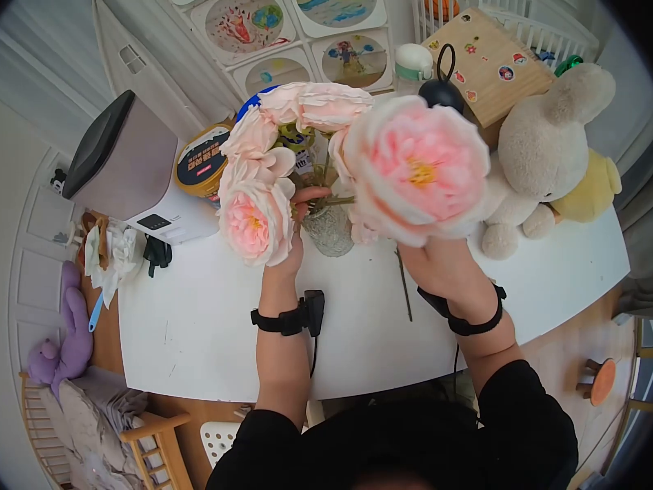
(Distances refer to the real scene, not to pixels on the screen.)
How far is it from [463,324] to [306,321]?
22.0 cm

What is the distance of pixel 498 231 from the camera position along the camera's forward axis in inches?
12.94

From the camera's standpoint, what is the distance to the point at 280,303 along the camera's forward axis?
12.64 inches

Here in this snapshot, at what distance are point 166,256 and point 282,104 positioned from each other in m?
0.48

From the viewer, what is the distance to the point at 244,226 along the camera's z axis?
0.756ft

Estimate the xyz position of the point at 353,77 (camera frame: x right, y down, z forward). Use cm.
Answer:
(19.4, -105.8, 132.9)

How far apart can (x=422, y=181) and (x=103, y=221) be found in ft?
2.18

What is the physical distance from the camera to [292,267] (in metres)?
0.32

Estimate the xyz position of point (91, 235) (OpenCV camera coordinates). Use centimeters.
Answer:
(-57.7, -2.6, 41.4)

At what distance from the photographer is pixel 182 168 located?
14.01 inches

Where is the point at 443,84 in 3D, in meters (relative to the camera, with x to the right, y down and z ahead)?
(0.174, -0.231, 0.279)

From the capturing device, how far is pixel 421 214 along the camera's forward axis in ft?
0.34

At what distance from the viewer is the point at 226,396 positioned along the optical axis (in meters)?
0.42

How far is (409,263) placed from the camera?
19.4 centimetres

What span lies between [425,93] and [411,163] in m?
0.28

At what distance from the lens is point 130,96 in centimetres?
25.1

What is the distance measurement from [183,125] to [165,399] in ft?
5.50
